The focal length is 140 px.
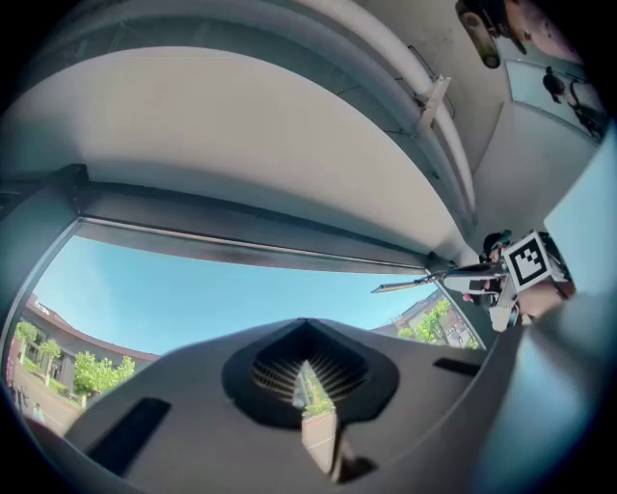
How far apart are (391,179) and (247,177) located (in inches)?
15.72

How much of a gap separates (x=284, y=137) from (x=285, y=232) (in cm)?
22.0

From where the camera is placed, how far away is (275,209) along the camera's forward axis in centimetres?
35.7

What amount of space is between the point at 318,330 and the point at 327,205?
351 mm

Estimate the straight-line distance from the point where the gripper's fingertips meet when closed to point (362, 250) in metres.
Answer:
0.455

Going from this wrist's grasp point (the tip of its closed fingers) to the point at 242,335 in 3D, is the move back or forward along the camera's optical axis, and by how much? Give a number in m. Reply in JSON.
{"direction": "back", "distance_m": 0.034}

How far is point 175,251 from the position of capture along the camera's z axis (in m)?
0.284

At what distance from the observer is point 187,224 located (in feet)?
0.868

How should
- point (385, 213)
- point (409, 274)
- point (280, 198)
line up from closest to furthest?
point (280, 198)
point (385, 213)
point (409, 274)

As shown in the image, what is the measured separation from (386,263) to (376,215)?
0.254 meters

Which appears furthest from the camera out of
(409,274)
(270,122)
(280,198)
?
(409,274)

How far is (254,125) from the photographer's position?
0.713ft

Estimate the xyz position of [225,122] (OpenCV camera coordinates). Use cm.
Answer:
(-14.7, -23.1, 19.6)

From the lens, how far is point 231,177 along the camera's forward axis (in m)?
0.272

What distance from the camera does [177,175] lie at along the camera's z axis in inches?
8.93

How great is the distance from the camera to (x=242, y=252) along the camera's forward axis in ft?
1.121

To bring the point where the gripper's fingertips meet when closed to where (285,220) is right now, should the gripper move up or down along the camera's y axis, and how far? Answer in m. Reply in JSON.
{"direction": "up", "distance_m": 0.125}

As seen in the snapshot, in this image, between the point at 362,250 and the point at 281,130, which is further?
the point at 362,250

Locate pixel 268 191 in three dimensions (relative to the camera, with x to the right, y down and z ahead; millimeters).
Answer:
(-86, -131, 319)

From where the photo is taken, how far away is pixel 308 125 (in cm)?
24.0

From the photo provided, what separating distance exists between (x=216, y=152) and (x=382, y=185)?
1.415 ft

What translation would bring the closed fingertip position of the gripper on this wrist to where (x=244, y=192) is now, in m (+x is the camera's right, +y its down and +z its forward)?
(-0.147, -0.179, 0.194)

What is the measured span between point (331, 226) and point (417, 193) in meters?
0.359

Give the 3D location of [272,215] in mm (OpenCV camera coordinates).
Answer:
(-85, -82, 358)

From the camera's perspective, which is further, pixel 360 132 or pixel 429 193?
pixel 429 193

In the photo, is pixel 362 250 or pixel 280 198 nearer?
pixel 280 198

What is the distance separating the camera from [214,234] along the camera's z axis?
293mm
